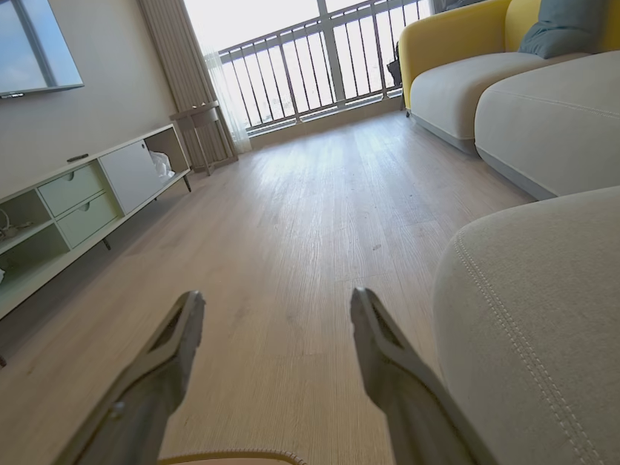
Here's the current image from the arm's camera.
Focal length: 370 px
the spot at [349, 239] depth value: 1.35 meters.
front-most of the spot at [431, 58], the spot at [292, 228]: The spot at [292, 228].
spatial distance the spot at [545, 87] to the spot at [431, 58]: 1.51 meters.
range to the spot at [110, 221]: 1.77 meters.
